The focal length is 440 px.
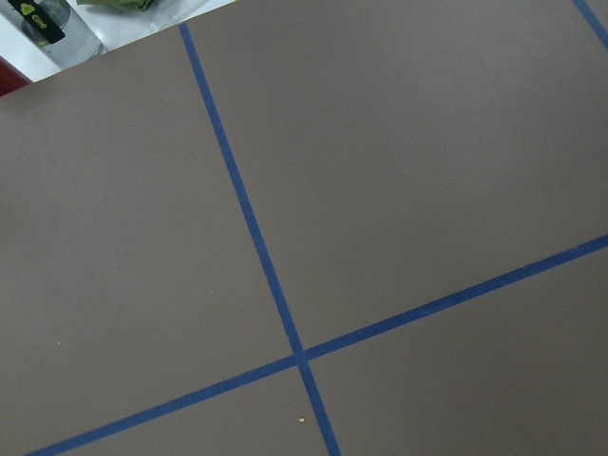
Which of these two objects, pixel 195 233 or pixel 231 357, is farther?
pixel 195 233

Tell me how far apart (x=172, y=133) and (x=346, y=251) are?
8.89 inches

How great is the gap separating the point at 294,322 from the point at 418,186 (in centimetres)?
17.5

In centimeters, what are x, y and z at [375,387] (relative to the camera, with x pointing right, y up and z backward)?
(6.2, -13.7, -38.6)

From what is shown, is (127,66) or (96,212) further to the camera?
(127,66)

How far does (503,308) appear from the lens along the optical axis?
1.276 feet

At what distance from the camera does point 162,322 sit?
1.387 feet

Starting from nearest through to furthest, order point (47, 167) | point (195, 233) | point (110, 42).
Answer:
point (195, 233)
point (47, 167)
point (110, 42)

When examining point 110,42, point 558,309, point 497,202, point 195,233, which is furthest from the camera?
point 110,42

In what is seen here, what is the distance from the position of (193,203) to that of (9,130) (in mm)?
244

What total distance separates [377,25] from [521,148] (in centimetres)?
20.0

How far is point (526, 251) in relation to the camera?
0.398m

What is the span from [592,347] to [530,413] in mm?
78

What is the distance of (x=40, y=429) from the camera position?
41.2 cm

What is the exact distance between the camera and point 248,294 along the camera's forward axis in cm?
42.0

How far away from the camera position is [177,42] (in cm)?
50.2

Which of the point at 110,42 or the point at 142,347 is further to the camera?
the point at 110,42

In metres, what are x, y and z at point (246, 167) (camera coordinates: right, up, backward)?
(-0.059, 0.065, -0.453)

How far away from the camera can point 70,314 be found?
1.430ft

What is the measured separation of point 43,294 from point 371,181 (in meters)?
0.348

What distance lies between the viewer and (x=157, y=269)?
43.7cm

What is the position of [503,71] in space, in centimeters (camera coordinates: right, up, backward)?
(20.0, 16.0, -44.5)

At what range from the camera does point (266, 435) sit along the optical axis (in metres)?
0.387
